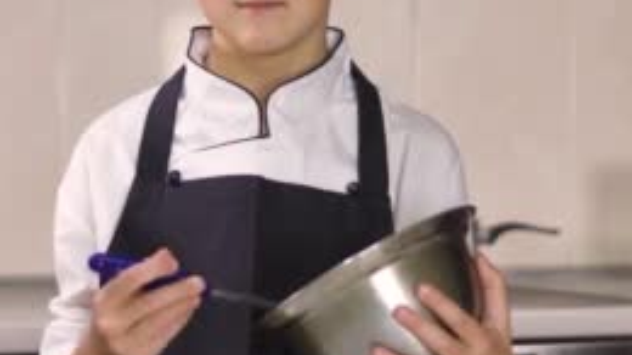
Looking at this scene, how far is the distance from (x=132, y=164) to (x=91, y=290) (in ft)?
0.44

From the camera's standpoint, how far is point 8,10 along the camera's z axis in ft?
8.91

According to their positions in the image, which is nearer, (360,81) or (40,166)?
(360,81)

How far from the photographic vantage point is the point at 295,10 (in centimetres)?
154

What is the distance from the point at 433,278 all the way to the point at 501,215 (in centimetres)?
170

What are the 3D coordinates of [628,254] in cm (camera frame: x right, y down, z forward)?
(51, 13, 322)

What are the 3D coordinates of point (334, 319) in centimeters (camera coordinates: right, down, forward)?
(1, 10, 141)

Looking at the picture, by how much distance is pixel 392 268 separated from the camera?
139cm

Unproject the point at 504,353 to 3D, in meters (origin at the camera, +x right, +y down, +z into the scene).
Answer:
(0.14, 0.13, 1.47)

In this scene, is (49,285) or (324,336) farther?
(49,285)

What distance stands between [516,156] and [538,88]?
12 cm

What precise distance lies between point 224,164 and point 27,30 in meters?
1.15

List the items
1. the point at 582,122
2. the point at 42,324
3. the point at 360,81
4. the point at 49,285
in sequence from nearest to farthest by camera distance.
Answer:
1. the point at 360,81
2. the point at 42,324
3. the point at 49,285
4. the point at 582,122

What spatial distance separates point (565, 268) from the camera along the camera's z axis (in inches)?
125

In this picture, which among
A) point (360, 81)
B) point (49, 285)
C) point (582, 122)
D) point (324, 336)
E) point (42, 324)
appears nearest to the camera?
point (324, 336)

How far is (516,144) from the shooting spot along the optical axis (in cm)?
312

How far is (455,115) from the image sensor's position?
3062 millimetres

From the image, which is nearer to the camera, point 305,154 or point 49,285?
point 305,154

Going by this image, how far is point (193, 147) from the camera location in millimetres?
1653

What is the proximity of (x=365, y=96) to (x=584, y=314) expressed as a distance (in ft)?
2.86

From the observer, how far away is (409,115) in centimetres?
171

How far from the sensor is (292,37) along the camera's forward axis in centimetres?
154

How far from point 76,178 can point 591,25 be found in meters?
1.69
